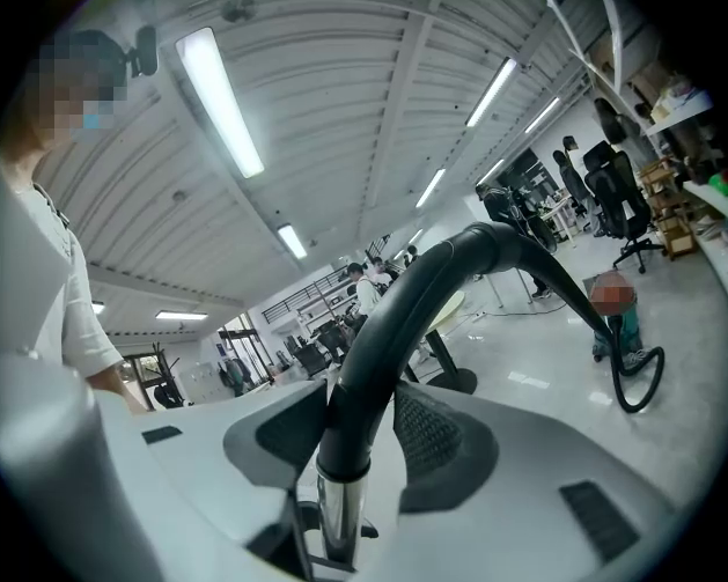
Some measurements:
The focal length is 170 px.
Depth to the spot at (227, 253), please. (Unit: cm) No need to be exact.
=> The depth is 236 cm.
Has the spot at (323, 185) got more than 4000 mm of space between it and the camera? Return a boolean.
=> False
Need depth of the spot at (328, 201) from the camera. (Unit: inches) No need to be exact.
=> About 109 in from the camera.
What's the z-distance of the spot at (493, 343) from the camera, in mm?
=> The depth is 1578 mm.
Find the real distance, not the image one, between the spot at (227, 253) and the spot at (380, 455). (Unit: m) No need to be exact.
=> Around 3.26 m.
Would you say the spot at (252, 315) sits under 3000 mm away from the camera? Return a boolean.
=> False
